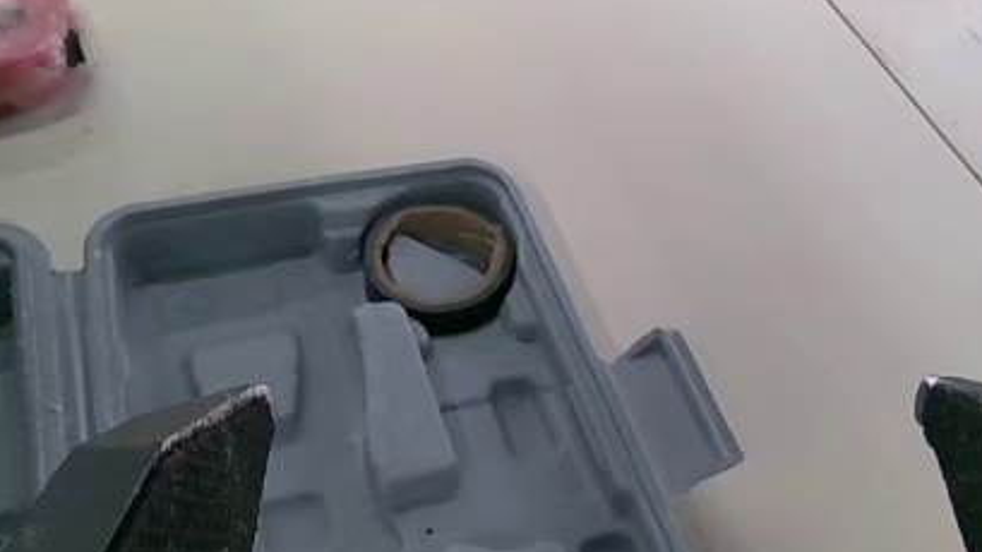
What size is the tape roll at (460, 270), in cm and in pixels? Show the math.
Real span ≈ 4.2 cm
Edges: (366, 270), (515, 270)
Span in pixels = 515 - 366 = 149 px
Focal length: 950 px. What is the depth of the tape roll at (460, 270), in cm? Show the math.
Distance = focal length · real span / span in pixels = 950 · 4.2 / 149 = 26.8 cm
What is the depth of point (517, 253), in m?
0.274
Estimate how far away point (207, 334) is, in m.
0.250
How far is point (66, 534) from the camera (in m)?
0.067
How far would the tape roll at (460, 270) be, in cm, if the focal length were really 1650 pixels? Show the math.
Distance = focal length · real span / span in pixels = 1650 · 4.2 / 149 = 46.5 cm
